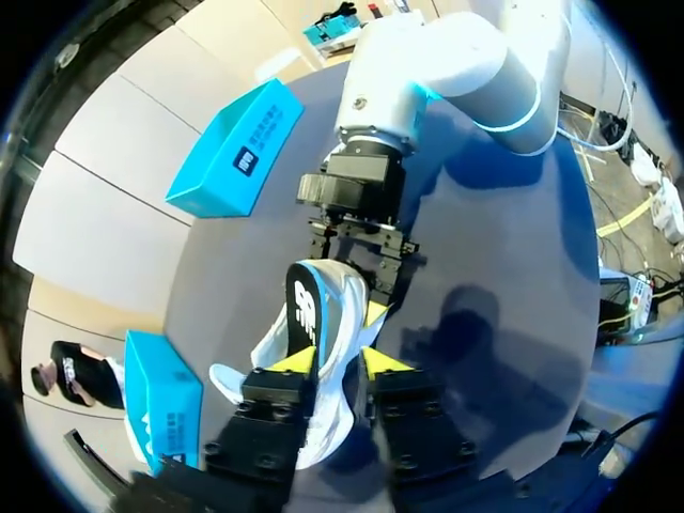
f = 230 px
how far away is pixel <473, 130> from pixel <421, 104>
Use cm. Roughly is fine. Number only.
19
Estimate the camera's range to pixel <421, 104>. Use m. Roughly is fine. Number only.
0.18
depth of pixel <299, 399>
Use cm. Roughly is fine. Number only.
7
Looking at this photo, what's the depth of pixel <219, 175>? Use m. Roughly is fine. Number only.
0.39
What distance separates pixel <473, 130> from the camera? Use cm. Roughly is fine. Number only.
29
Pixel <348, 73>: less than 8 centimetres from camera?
No.
